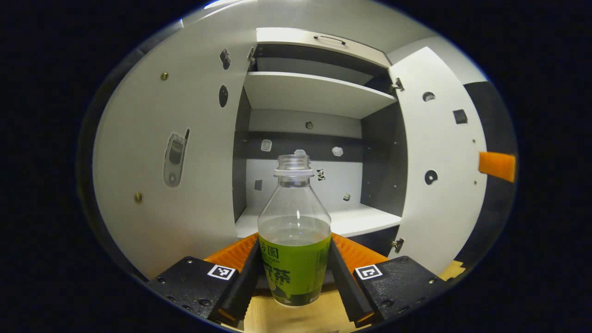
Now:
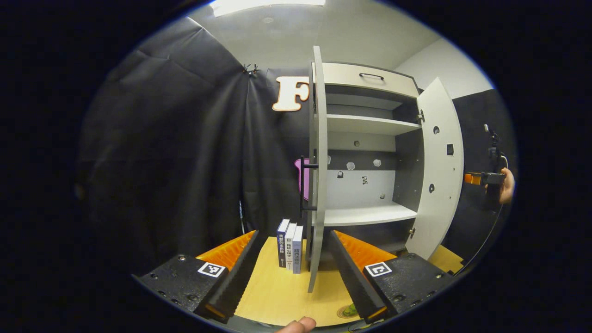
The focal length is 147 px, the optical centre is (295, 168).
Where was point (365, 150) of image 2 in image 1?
[321, 134]
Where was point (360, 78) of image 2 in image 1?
[314, 40]
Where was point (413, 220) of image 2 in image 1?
[396, 228]
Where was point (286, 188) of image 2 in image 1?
hidden
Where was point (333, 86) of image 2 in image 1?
[274, 45]
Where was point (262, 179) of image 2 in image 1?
hidden
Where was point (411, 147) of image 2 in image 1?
[384, 129]
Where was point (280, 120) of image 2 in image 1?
hidden
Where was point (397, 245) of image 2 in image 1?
hidden
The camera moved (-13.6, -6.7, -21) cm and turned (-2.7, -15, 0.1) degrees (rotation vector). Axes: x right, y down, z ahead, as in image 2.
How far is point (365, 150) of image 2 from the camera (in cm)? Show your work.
Same point in image 1: (321, 134)
Lens distortion: too large to triangulate
Estimated depth ≈ 71.4 cm
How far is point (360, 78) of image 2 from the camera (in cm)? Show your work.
Same point in image 1: (314, 40)
Lens distortion: too large to triangulate
Estimated depth ≈ 45.5 cm
